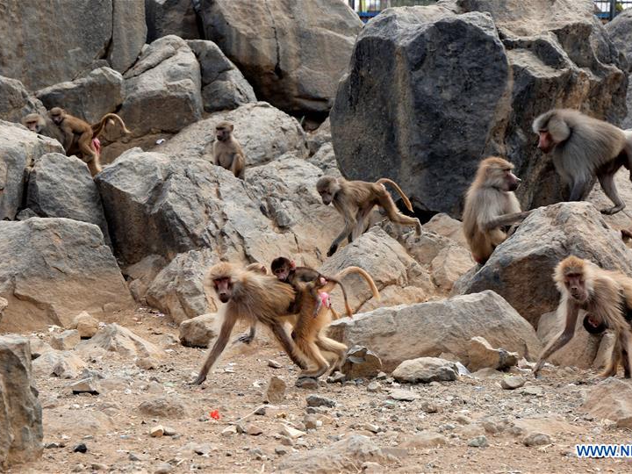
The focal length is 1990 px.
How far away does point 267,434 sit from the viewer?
424 inches

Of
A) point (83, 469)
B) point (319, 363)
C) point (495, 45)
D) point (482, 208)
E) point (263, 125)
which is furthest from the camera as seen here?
point (263, 125)

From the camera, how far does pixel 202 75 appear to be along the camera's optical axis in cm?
3407

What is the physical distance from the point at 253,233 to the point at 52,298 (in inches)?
143

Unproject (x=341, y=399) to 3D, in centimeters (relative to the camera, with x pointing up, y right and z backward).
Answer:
(-102, 16, -1252)

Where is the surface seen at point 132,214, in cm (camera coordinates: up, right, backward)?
(25, -202, -2183)

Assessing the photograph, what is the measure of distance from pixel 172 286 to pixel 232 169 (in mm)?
7480

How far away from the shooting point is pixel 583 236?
16.2 metres

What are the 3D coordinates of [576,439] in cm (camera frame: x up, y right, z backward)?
(-109, 141, -1075)

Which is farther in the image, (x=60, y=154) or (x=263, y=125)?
(x=263, y=125)

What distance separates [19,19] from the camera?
30.1 m

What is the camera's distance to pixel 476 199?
19795mm

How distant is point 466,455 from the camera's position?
33.4 feet

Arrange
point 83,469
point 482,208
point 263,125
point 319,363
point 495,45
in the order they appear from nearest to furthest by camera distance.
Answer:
point 83,469, point 319,363, point 482,208, point 495,45, point 263,125

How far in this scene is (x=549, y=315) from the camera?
16.5 metres

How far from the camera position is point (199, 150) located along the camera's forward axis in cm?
3049

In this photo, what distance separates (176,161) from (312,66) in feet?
45.5

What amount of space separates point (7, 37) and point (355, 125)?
255 inches

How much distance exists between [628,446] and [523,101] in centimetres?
1493

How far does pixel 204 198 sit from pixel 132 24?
1137 cm

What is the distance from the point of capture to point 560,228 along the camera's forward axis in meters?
16.6

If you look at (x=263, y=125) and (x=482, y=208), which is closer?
(x=482, y=208)
